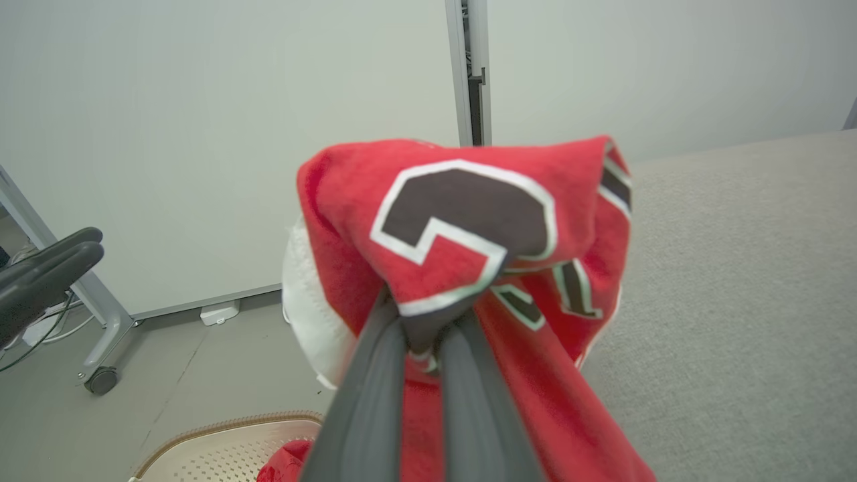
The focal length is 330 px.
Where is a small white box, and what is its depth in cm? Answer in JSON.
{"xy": [220, 312], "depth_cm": 86.8}
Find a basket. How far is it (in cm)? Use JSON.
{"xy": [227, 448], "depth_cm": 46.8}
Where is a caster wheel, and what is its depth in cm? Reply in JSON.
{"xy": [101, 381], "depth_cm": 71.3}
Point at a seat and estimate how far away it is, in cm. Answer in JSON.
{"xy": [736, 302], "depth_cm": 24.4}
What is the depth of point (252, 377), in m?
0.705
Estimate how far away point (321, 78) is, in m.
0.619
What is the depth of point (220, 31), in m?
0.557
